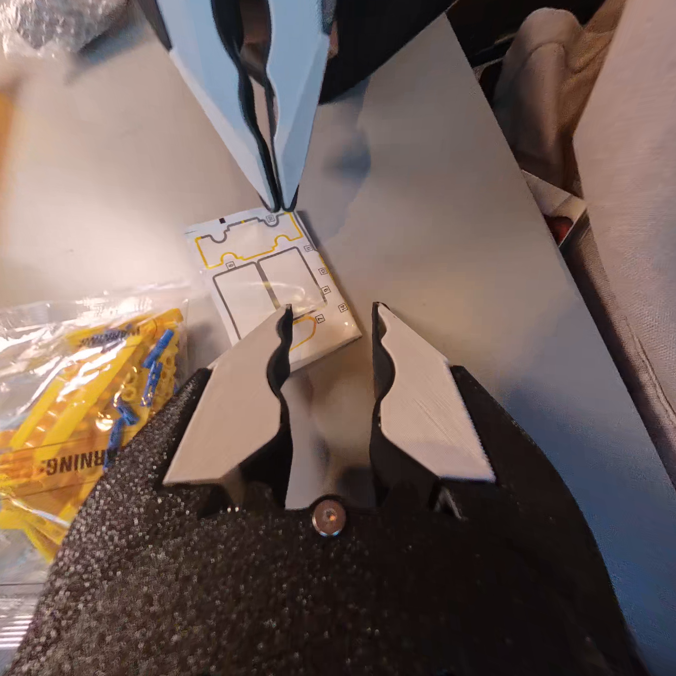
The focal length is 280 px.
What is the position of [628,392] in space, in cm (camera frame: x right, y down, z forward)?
(13.3, 2.5, 13.0)

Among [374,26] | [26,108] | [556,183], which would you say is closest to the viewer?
[556,183]

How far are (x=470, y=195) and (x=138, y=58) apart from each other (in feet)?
1.062

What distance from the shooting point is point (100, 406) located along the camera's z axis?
0.459 feet

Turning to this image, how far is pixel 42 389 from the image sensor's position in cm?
15.3

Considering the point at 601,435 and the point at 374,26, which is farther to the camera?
the point at 374,26

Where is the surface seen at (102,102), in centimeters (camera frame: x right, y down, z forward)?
(-21.0, -21.0, 25.3)

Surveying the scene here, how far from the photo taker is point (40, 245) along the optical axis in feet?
0.748

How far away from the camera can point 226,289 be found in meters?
0.180

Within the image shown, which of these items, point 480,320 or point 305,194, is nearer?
point 480,320

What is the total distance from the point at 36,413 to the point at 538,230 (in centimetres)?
26.9

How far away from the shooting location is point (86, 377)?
0.145m

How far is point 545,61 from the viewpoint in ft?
0.518

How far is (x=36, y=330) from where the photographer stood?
0.173 meters

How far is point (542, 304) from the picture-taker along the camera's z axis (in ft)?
0.455

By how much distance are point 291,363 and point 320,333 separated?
0.023m

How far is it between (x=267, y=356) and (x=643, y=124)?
0.158 m
